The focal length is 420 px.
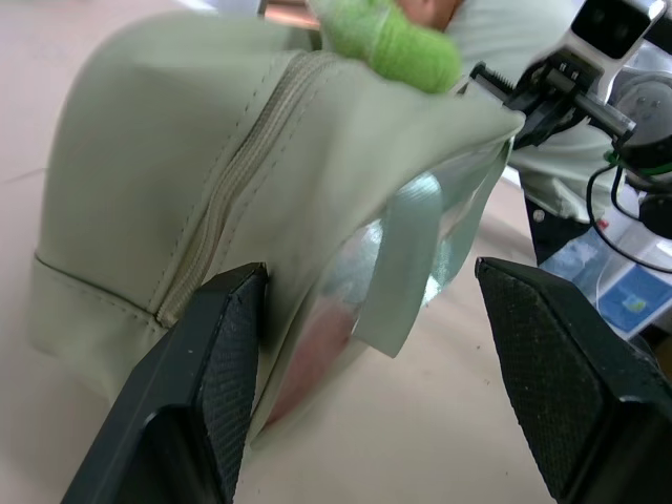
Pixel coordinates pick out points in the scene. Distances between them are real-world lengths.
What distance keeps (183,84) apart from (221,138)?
0.057 feet

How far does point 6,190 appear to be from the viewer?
237mm

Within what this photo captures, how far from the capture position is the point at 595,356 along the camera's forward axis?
60mm

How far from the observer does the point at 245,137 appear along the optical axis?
102mm

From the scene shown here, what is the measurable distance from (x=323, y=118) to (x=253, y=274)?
43mm

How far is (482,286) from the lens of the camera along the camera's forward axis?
0.110 metres

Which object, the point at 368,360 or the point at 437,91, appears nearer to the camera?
the point at 437,91

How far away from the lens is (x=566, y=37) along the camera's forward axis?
277 mm

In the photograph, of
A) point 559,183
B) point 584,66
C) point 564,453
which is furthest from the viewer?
point 559,183

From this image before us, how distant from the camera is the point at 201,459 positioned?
0.199 feet

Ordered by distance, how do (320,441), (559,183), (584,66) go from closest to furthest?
(320,441), (584,66), (559,183)

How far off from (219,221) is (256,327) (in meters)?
0.030

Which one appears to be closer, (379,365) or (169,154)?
(169,154)

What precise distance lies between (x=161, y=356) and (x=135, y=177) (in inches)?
2.39

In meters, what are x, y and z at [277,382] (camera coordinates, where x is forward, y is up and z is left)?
(0.101, -0.032, 0.014)

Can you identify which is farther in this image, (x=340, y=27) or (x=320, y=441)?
(x=320, y=441)

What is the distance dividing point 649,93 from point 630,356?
14.85 inches

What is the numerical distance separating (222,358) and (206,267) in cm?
4.5

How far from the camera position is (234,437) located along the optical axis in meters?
0.070

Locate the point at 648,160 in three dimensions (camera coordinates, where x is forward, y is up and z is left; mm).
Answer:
(372, 86, -286)

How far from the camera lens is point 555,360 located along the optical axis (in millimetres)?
67

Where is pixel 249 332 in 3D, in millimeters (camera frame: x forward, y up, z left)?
(83, -16, 18)

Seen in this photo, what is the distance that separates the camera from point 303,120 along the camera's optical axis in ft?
0.336
